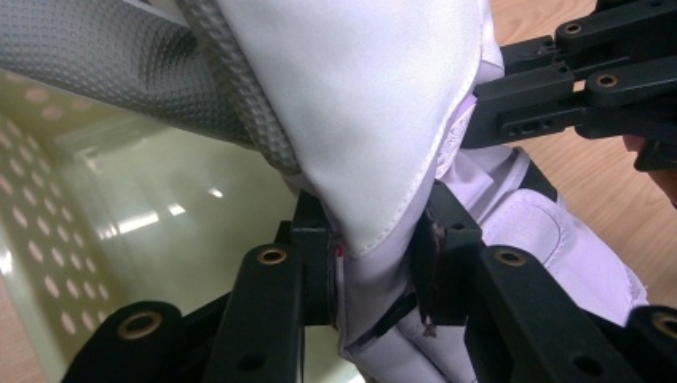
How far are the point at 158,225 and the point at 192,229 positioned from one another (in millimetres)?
21

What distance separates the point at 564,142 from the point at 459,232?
1.054 ft

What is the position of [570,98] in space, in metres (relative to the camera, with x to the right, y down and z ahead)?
(0.074, -0.030, 0.110)

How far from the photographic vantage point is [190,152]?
0.824ft

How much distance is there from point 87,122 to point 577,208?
384 mm

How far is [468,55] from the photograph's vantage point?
0.262 ft

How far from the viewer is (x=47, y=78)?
8.2 centimetres

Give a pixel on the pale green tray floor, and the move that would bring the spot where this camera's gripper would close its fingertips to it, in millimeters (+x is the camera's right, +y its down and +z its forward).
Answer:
(150, 216), offset (-135, 9, 117)

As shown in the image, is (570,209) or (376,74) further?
(570,209)

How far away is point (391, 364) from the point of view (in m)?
0.094

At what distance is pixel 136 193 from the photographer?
23.3 centimetres

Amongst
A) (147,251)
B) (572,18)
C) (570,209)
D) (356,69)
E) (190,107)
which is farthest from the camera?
(572,18)

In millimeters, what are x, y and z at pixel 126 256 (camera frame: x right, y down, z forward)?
(-135, 41, 219)

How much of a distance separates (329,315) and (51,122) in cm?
21.6

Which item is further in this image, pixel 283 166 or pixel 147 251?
pixel 147 251

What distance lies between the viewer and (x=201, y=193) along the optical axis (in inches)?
9.62

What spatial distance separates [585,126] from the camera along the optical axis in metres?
0.112

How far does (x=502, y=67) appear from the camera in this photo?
0.111 m
